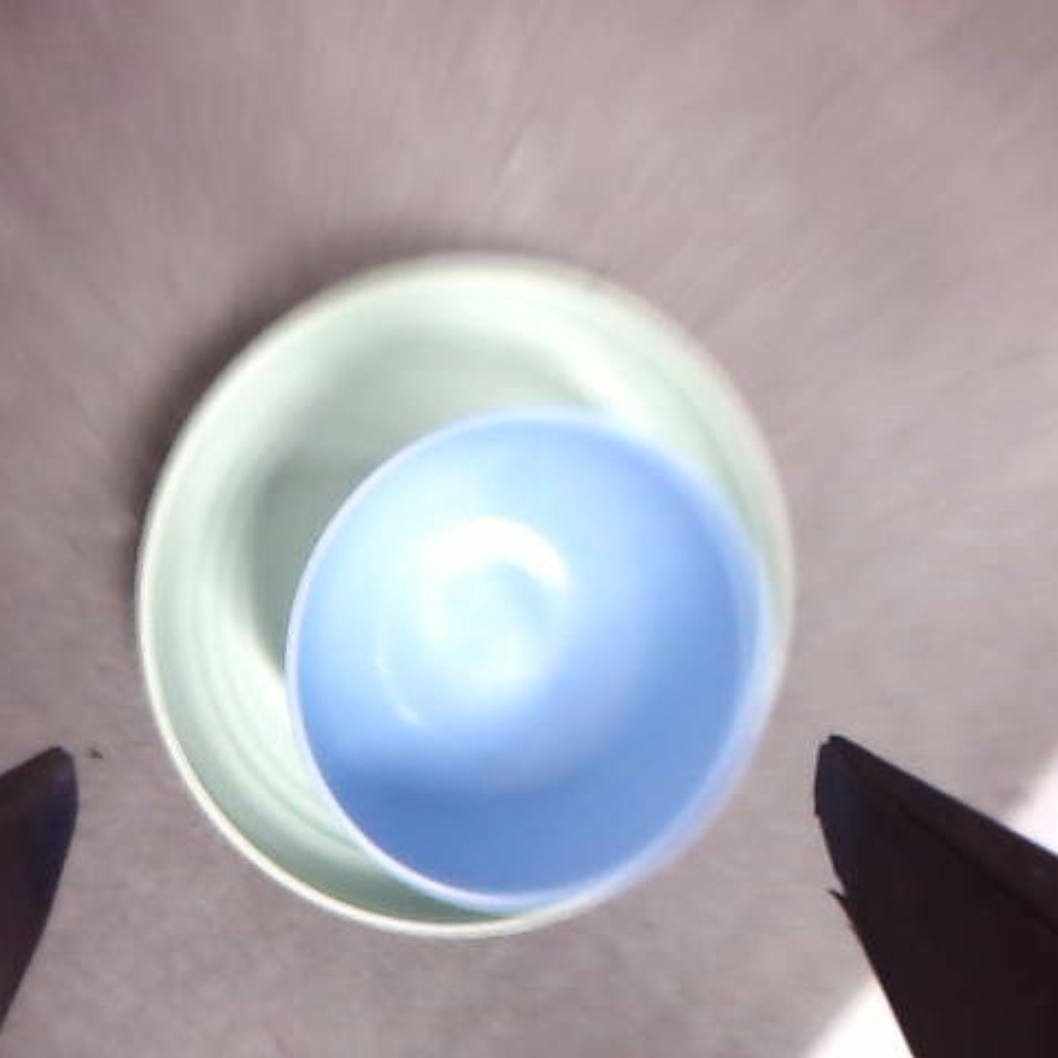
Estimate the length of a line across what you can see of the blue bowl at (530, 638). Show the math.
Actual size ≈ 13.5 cm
Edges: (409, 883), (642, 442)
Apparent size = √((642 - 409)² + (883 - 442)²) = 499 px
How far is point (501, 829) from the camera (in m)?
0.293
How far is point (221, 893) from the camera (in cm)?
31.3
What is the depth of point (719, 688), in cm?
29.2
